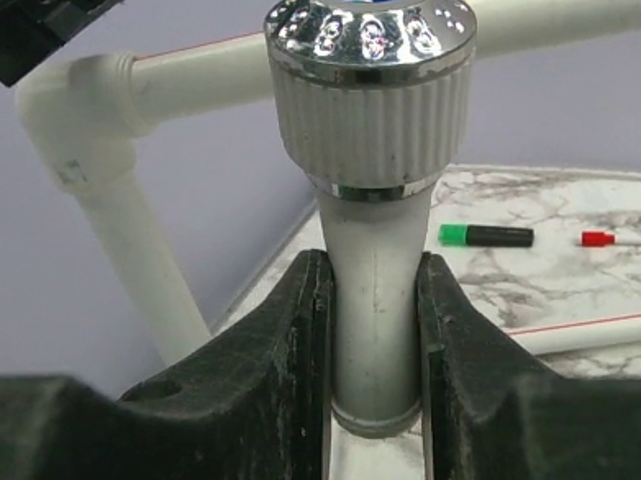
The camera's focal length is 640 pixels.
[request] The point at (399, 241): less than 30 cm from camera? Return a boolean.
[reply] true
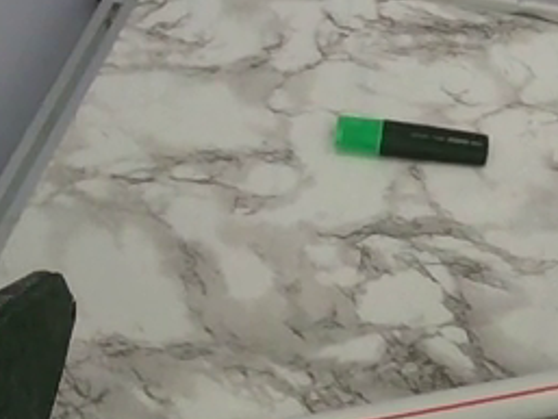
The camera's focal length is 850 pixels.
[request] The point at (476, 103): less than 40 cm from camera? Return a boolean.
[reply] false
